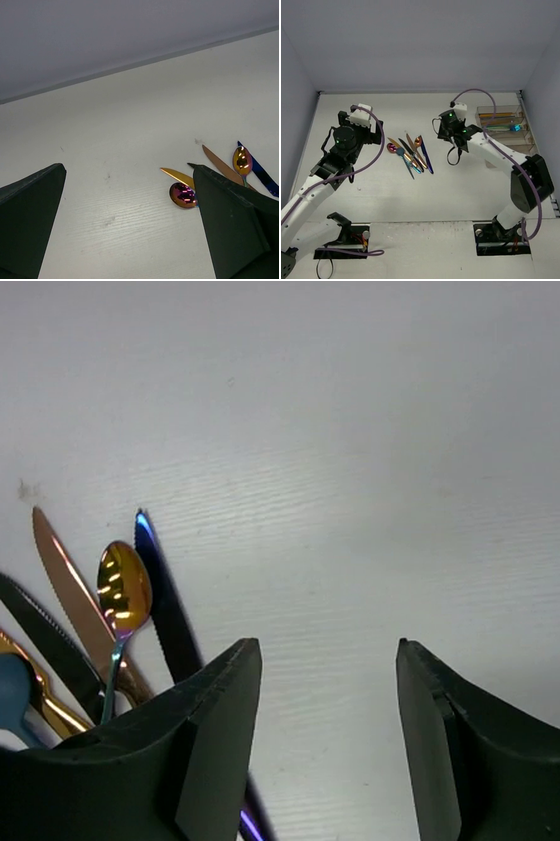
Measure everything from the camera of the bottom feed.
State whether the gold-bowled spoon @ (125,587) appears left or right of the gripper. Easy: left.
How distant is the black knife @ (38,631) from the gripper fingertips? I estimate 21.9 centimetres.
In order to align with the blue knife @ (166,611), should the arm translate left or right? Confirmed: left.
